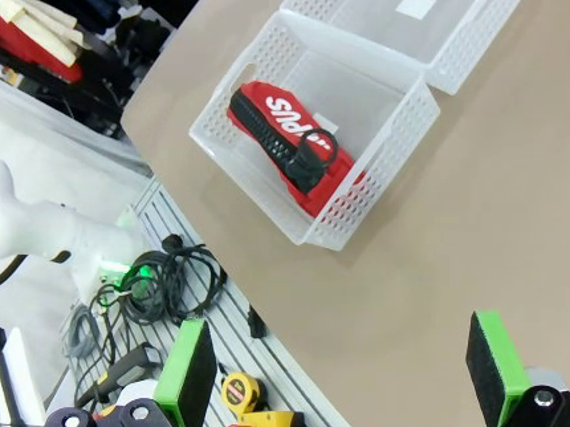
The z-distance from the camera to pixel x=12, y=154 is 5.6 ft.
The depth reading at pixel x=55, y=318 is 7.2 ft.
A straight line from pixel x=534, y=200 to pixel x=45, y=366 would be 8.3 ft long.
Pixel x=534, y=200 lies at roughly 1.3 ft from the camera.
